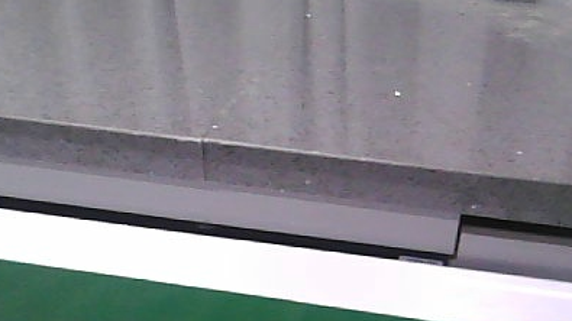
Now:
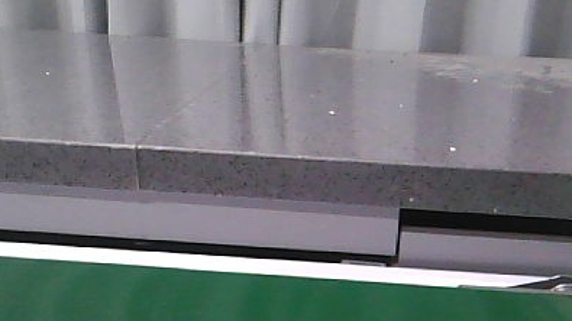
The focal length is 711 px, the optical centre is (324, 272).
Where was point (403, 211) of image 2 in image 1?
[464, 217]
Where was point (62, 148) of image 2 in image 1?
[131, 136]
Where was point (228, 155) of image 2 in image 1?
[292, 153]
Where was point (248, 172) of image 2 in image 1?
[311, 170]
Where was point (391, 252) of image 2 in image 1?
[450, 250]
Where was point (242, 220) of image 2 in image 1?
[303, 212]
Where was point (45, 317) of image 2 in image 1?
out of view
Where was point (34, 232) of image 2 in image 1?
[102, 210]
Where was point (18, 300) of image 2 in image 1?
out of view
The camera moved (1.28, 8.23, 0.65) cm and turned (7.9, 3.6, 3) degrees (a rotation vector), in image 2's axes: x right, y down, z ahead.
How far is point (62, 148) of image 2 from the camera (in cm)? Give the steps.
Match in image 1: (131, 136)
Lens distortion: small
With the camera's turn undone = (131, 136) rotated by (-7.9, -3.6, -3) degrees = (81, 245)
Disparity in y = 245 − 148 = 97 px
Pixels from centre = 245 − 272 = -27 px
Depth = (focal length × move down − pixels from centre × move ahead) / disparity = (711 × 8.23 − (-27) × 0.65) / 97 = (5851.53 − (-17.55)) / 97 = 5869.08 / 97 = 60.5 cm
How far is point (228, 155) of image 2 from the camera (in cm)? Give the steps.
Match in image 1: (292, 153)
Lens distortion: small
With the camera's turn undone = (292, 153) rotated by (-7.9, -3.6, -3) degrees = (244, 255)
Disparity in y = 255 − 155 = 100 px
Pixels from centre = 255 − 272 = -17 px
Depth = (focal length × move down − pixels from centre × move ahead) / disparity = (711 × 8.23 − (-17) × 0.65) / 100 = (5851.53 − (-11.05)) / 100 = 5862.58 / 100 = 58.6 cm
